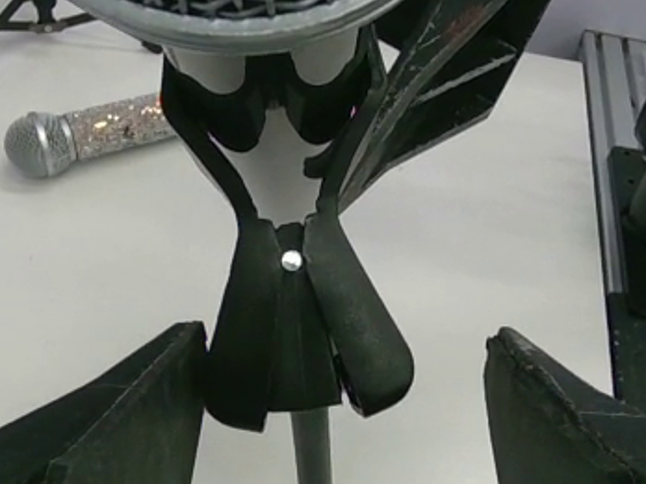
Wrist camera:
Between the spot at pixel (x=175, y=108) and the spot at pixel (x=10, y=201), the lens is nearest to the spot at pixel (x=175, y=108).
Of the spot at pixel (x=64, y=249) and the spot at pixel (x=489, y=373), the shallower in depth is the spot at pixel (x=489, y=373).
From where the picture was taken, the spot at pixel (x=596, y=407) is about 3.9 in away.
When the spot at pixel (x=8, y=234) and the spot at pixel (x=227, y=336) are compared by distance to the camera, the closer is the spot at pixel (x=227, y=336).
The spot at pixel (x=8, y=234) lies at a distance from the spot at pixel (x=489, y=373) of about 19.0 in.
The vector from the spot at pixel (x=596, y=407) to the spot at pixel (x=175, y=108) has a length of 5.5 in.
